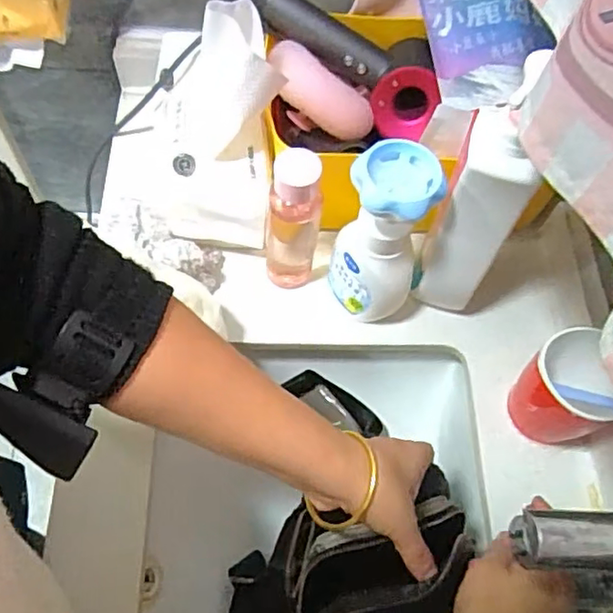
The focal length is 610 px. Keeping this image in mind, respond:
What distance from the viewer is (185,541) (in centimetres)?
61.8

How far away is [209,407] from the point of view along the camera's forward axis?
34.0 centimetres

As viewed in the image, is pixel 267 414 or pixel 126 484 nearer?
pixel 267 414

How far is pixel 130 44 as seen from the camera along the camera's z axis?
69.5 cm

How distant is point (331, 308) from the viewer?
0.610 m

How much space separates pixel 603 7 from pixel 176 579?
0.578 meters

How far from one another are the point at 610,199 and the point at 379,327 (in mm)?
310

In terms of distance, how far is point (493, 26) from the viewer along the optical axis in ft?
1.889

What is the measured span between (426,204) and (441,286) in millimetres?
137

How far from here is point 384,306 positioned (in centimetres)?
57.5

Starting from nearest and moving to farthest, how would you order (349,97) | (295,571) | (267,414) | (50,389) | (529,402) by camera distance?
(50,389) < (267,414) < (295,571) < (529,402) < (349,97)

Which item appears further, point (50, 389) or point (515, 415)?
point (515, 415)

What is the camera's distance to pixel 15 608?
0.763 feet

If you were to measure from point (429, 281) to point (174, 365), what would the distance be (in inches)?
12.21

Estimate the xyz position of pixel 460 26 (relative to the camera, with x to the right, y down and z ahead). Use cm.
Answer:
(14.4, -26.1, 57.7)

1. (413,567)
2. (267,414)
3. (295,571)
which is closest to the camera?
(267,414)

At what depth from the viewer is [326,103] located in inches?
23.81

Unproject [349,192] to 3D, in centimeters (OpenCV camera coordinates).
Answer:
(4.0, -10.7, 57.8)

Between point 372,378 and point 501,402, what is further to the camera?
point 372,378

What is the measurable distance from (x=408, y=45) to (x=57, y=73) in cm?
42.6

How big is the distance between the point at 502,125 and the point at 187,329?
0.272 m

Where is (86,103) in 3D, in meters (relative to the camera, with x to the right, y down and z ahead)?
(-0.287, -0.264, 0.799)

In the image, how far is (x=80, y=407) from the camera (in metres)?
0.328
